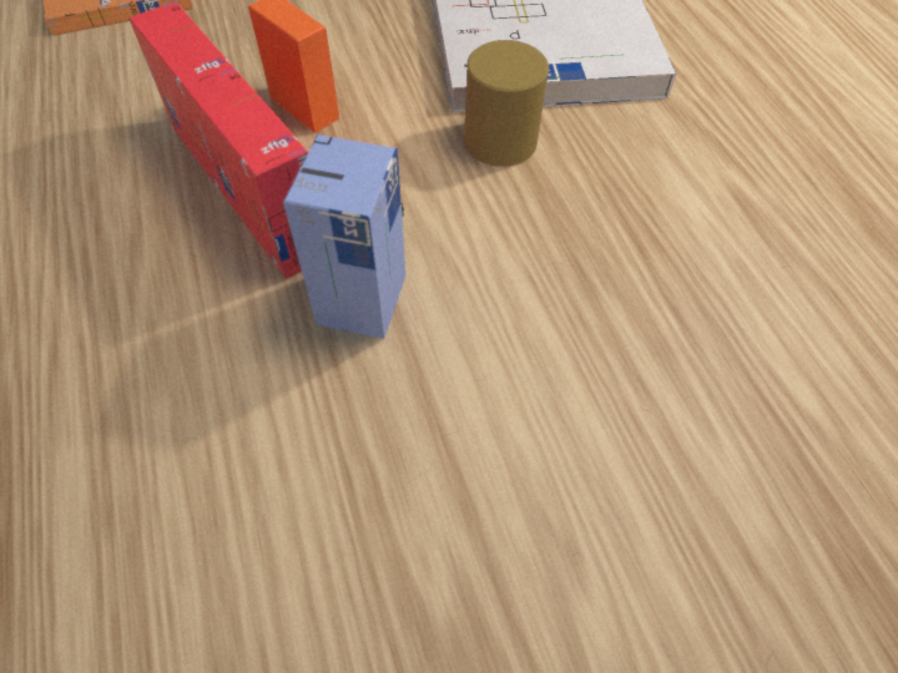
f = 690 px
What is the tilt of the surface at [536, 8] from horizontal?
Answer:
0 deg
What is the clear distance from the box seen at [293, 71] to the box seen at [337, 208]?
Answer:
11cm
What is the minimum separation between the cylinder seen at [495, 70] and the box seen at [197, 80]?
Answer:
12cm
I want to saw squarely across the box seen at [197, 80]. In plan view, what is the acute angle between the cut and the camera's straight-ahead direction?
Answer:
54 deg
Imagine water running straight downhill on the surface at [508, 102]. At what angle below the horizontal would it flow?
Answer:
90 deg
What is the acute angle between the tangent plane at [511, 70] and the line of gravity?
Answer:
90 deg
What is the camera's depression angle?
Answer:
57 deg
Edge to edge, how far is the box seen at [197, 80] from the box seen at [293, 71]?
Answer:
4cm
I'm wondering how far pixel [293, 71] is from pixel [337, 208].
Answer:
18cm
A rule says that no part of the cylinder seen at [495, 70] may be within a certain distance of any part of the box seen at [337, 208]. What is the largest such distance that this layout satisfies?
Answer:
10cm
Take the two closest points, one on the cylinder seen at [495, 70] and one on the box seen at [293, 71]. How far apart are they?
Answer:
9cm
